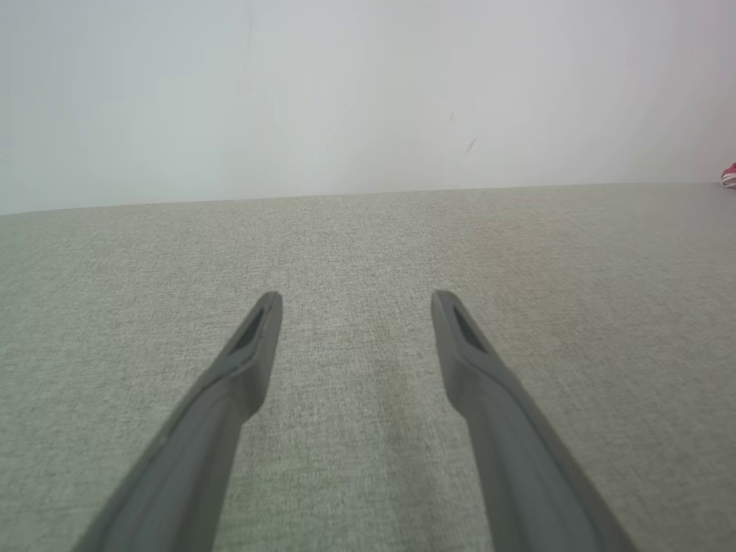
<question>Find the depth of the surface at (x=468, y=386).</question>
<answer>About 8.1 cm.</answer>
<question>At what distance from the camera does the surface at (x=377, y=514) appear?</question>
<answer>About 11.1 cm.</answer>
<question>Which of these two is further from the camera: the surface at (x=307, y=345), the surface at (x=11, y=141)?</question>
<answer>The surface at (x=11, y=141).</answer>
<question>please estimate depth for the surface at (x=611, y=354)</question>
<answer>About 16.9 cm.</answer>
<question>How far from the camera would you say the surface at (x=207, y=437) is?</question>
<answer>About 6.4 cm.</answer>
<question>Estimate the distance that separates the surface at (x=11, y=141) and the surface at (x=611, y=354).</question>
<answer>About 60.9 cm.</answer>
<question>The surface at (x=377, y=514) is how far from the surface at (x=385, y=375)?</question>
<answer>About 5.3 cm.</answer>
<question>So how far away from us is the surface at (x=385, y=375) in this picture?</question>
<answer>About 15.3 cm.</answer>
